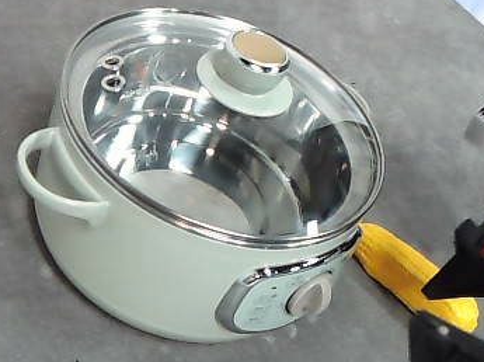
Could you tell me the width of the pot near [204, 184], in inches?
8.7 inches
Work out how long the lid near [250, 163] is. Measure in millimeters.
231 millimeters
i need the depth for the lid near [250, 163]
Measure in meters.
0.568 meters
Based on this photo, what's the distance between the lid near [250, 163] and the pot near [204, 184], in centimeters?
4.8 centimeters
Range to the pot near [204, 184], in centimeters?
58.5 centimeters
